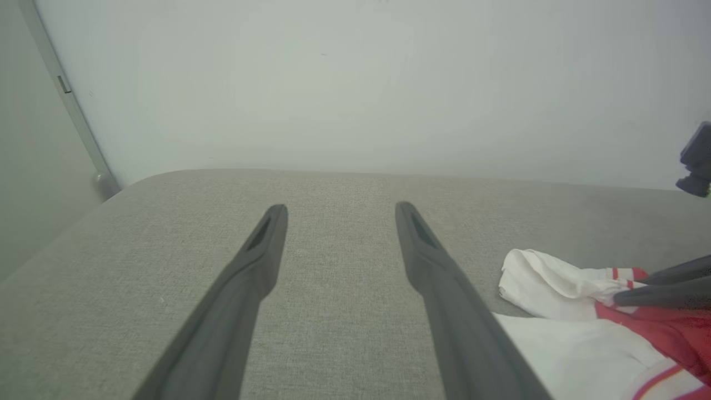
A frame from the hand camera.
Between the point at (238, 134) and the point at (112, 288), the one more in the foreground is the point at (112, 288).
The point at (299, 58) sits 0.515 m from the camera.
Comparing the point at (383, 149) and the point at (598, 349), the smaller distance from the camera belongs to the point at (598, 349).
